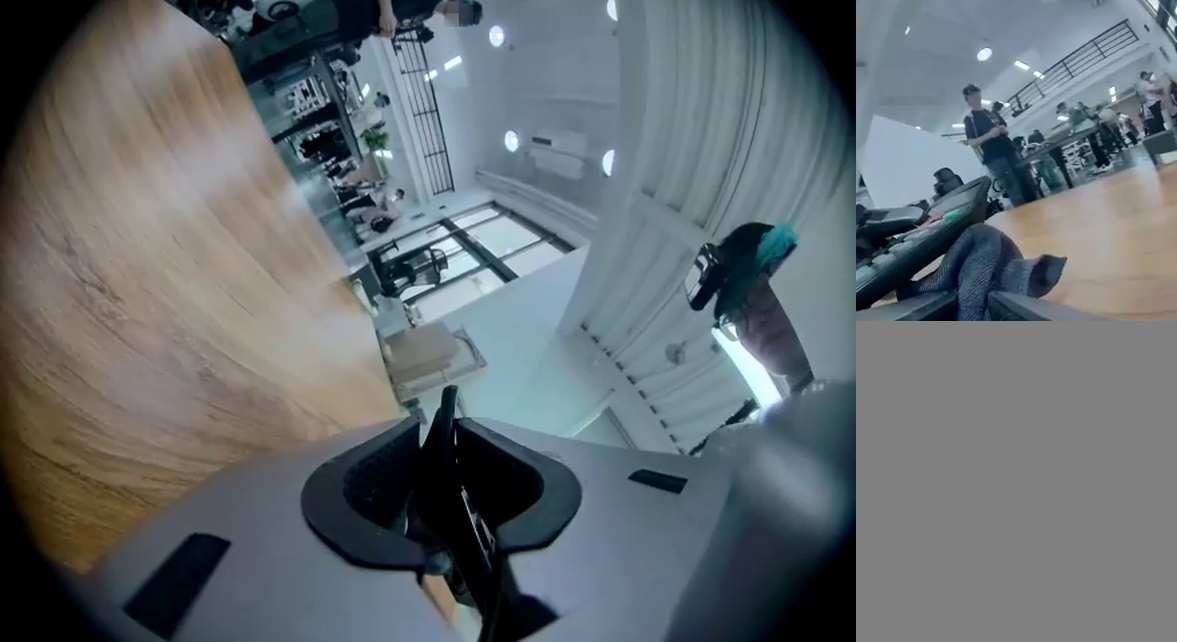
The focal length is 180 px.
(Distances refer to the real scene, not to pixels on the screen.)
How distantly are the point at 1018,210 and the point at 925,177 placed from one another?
356.0 centimetres

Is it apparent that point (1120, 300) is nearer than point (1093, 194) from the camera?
Yes

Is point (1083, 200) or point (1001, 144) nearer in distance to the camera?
point (1083, 200)

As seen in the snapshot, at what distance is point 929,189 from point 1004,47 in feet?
16.719

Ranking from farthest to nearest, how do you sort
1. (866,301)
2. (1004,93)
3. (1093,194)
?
(1004,93), (1093,194), (866,301)

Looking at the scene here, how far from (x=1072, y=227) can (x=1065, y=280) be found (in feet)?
0.614

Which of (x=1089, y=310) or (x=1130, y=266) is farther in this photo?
(x=1130, y=266)

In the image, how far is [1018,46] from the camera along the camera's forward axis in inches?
228.05

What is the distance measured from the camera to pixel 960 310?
7.3cm

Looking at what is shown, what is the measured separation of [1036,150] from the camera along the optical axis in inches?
63.92

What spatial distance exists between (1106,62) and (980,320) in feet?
22.139

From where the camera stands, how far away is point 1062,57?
5.846 metres

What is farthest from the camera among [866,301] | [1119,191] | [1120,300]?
[1119,191]

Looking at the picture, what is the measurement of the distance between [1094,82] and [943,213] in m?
6.552

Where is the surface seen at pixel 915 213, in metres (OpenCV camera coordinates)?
(-0.116, 0.058, 0.174)

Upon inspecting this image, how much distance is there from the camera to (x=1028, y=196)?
2004mm

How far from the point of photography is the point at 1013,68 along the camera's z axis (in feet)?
20.619

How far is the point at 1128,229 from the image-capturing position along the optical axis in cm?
26.7

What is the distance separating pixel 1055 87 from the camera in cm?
613.7

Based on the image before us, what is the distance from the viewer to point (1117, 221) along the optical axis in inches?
12.18

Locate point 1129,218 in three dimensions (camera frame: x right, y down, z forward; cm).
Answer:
(21.3, 9.4, 30.2)

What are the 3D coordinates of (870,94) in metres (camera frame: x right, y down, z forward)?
(-1.839, -1.008, 1.878)

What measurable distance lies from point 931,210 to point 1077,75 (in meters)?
6.614
